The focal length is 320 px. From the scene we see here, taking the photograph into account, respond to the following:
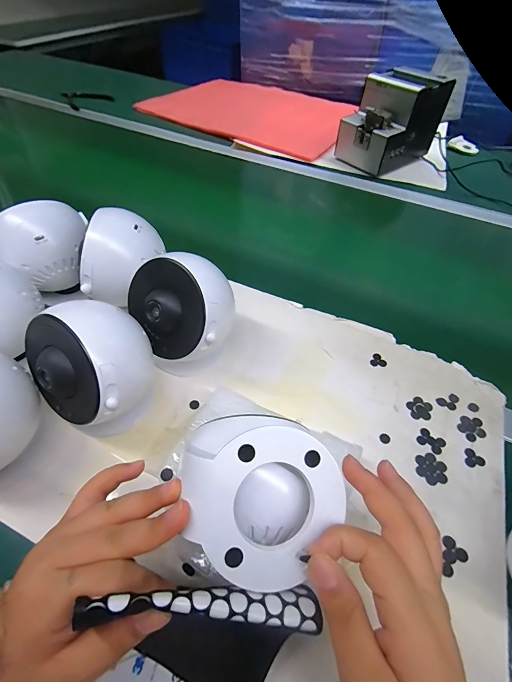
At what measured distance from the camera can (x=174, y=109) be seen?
2.953ft

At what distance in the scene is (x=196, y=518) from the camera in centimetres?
17.4

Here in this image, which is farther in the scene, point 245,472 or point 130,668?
point 130,668

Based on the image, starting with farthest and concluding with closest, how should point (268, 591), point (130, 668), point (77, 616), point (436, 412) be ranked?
point (436, 412)
point (130, 668)
point (268, 591)
point (77, 616)

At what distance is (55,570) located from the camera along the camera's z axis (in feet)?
0.522

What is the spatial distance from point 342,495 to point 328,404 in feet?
0.533

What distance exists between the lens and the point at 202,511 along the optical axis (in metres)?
0.175

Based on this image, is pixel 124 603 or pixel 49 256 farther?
pixel 49 256

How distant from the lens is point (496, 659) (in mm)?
224

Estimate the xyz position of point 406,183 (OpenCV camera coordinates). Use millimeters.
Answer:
(318, -333, 675)

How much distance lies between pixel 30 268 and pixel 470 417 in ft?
1.640

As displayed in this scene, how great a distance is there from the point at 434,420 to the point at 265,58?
44.78 inches

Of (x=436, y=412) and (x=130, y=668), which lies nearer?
(x=130, y=668)

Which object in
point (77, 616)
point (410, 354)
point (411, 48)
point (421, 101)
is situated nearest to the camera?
point (77, 616)

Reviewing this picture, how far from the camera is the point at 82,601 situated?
5.73 inches

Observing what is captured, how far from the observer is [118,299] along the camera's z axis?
347 millimetres

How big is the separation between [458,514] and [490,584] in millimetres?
50

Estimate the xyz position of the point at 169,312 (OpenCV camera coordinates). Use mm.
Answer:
(-81, -26, 299)

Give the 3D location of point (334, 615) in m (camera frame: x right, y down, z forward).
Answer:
(0.038, 0.134, 0.156)

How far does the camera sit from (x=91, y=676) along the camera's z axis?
0.511ft

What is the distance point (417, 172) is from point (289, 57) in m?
0.569

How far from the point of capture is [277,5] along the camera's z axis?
2.820 ft

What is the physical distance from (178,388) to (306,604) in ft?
0.748
